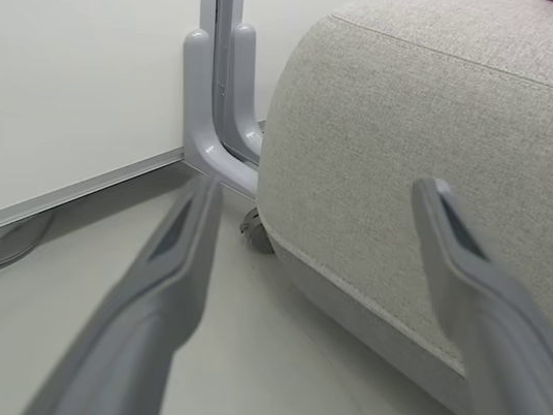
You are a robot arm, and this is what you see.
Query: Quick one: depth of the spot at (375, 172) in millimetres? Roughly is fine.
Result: 375
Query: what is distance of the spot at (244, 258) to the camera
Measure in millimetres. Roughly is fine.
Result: 646
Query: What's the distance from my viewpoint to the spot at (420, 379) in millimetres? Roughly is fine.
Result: 439
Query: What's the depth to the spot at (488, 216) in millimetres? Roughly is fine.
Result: 314
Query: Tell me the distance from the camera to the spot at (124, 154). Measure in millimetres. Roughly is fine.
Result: 645
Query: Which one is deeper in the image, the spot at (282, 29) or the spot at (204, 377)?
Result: spot at (282, 29)
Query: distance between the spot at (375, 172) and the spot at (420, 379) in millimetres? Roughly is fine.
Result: 192
